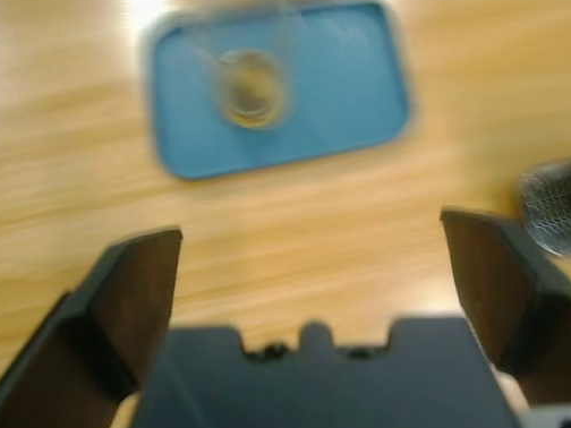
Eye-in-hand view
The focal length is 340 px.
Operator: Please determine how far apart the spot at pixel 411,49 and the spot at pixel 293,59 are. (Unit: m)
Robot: 0.119
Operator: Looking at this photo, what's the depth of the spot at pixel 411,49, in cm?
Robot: 34.8
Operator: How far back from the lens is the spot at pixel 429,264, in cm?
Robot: 28.8
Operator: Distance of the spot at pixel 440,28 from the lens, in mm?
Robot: 353
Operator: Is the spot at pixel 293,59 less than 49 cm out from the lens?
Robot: Yes
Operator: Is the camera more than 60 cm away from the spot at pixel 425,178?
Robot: No
